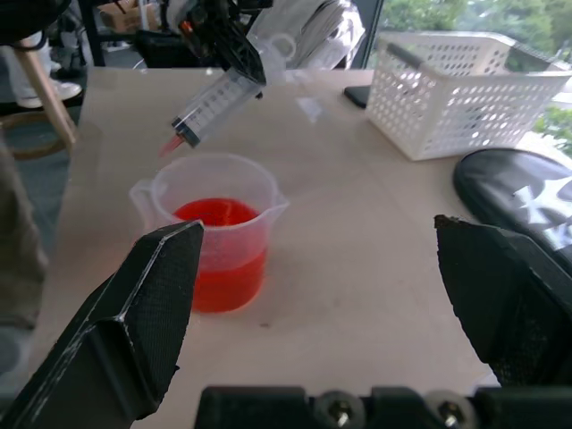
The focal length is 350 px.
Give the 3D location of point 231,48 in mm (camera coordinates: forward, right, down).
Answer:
(305, -44, -144)

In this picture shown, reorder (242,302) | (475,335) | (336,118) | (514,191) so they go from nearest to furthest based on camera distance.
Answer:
(475,335) < (242,302) < (514,191) < (336,118)

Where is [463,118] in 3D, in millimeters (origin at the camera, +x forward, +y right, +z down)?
(450, 234, -122)

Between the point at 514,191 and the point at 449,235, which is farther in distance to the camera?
the point at 514,191

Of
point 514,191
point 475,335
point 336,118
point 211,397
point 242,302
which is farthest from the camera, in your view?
point 336,118

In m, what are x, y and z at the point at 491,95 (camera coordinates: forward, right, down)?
(0.441, 0.265, -0.150)

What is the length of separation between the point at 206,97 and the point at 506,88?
377mm

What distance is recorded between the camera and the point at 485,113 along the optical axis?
45.8 centimetres

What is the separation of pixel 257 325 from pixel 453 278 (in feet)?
0.700

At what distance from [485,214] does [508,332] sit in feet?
1.254

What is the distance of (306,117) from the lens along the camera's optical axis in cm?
55.5

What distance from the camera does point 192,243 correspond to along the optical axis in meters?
0.095

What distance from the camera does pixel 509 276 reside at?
7.0 centimetres

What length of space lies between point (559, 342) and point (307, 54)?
3.376ft

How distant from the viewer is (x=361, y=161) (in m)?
0.474

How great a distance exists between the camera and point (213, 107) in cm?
32.5

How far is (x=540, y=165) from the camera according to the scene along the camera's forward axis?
458 millimetres

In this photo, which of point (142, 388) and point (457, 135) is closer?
point (142, 388)

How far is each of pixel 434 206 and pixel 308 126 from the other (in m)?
0.221

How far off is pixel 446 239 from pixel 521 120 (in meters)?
0.511

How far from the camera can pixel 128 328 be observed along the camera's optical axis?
60 millimetres

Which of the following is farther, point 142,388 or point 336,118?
point 336,118

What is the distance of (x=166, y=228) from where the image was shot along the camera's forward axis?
0.293 feet
